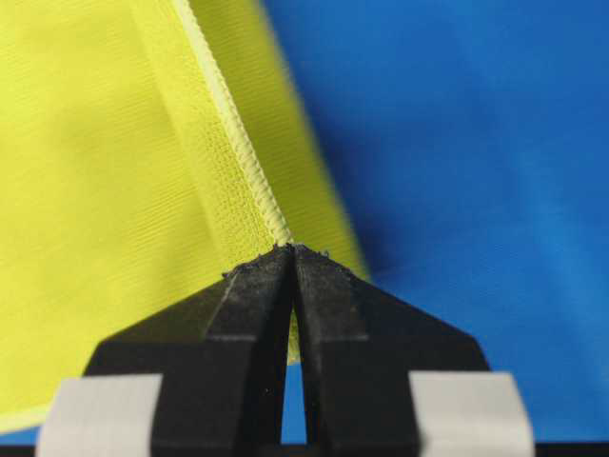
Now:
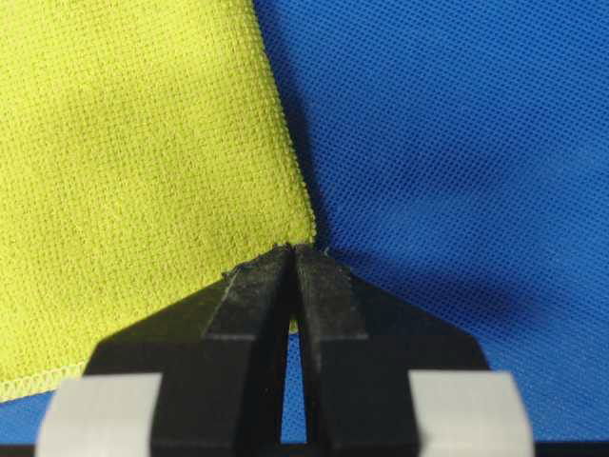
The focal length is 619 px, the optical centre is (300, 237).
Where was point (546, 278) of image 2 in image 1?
hidden
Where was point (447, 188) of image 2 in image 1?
hidden
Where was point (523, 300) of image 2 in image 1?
hidden
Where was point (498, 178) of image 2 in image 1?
hidden
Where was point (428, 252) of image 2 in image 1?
hidden
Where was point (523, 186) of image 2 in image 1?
hidden
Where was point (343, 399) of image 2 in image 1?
on the gripper
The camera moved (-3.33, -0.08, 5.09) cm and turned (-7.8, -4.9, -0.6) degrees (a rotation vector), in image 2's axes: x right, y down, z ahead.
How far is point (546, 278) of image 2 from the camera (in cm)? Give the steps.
Same point in image 1: hidden, so can't triangulate
Depth ~ 16.0 cm
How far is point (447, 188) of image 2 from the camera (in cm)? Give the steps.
Same point in image 1: hidden, so can't triangulate
Depth ~ 16.1 cm
